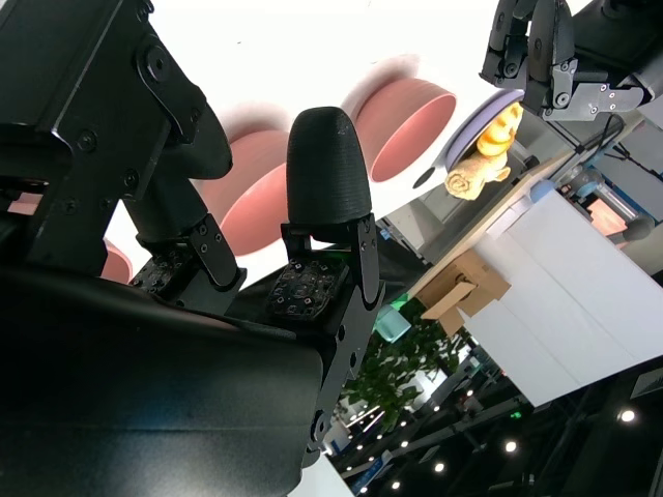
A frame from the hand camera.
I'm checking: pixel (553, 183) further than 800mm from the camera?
Yes
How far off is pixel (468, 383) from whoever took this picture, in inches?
183.4in
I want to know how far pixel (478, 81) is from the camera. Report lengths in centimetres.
58.5cm
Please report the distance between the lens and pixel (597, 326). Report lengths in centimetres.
206.3cm
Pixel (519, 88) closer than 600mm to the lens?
Yes
